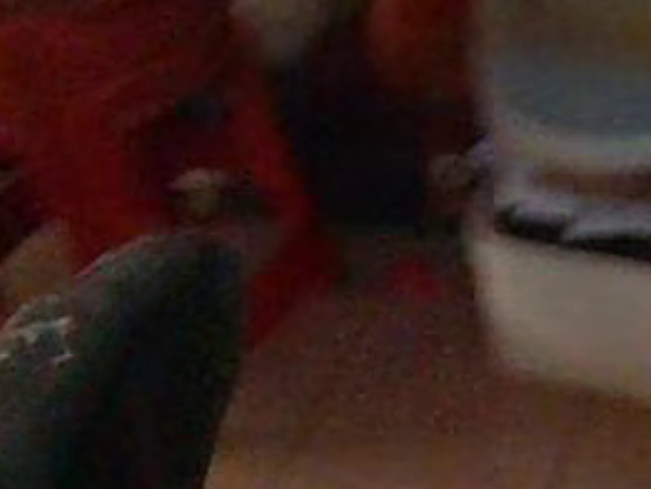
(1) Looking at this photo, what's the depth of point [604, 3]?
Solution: roughly 40 in
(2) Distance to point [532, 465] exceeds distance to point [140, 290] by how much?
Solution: roughly 35 in
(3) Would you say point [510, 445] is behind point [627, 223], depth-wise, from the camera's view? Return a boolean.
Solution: true
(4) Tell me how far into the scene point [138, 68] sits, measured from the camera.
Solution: roughly 35 in
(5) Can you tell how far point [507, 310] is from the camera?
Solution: roughly 38 in
